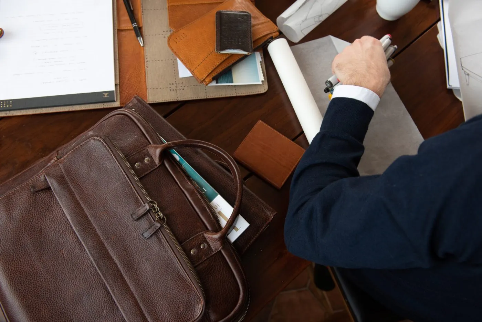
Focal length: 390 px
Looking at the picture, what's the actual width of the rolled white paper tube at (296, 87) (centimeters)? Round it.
4
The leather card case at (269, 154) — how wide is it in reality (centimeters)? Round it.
9
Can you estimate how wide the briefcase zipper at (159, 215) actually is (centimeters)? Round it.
1
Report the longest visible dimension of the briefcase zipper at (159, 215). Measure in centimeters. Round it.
28
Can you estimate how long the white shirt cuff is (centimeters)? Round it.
8
